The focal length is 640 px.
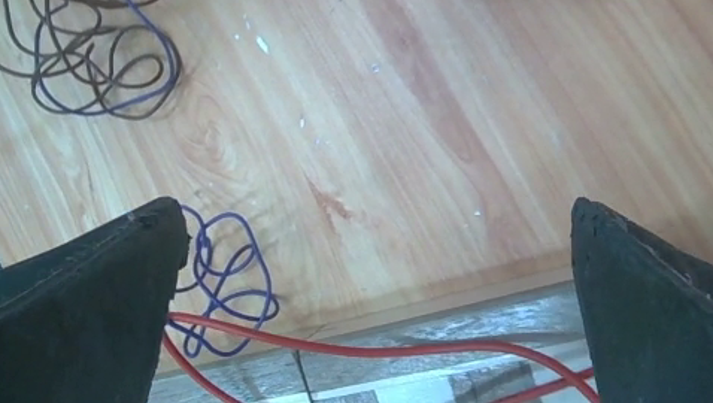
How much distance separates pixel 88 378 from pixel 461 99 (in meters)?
0.17

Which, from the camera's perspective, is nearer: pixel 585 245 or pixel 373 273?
pixel 585 245

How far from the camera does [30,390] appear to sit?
95mm

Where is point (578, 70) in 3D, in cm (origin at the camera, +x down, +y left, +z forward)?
(-4.6, -7.8, 21.6)

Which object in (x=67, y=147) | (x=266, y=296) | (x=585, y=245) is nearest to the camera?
(x=585, y=245)

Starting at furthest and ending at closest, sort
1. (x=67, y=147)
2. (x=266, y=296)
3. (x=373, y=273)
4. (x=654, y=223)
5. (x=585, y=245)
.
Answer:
(x=67, y=147)
(x=266, y=296)
(x=373, y=273)
(x=654, y=223)
(x=585, y=245)

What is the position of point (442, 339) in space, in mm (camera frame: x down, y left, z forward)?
(48, -31, 230)

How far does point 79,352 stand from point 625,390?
91mm

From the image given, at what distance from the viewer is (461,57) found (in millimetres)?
234

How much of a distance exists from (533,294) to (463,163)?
0.185 feet

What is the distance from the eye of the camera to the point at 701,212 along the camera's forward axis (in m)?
0.21

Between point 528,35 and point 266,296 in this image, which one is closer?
point 528,35

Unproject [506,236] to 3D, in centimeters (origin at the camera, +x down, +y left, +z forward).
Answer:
(1.3, -5.6, 23.8)

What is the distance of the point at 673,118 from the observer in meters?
0.20

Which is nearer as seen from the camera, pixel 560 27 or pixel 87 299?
pixel 87 299

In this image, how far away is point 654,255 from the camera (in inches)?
4.01

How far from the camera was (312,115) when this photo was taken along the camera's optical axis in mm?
267

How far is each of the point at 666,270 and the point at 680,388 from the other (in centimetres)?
1.7

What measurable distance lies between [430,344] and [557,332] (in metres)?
0.04

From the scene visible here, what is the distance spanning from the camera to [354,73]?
0.837 ft

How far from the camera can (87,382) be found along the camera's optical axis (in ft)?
0.36

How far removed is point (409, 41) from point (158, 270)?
0.14m

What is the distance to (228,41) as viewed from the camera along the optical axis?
0.28 meters
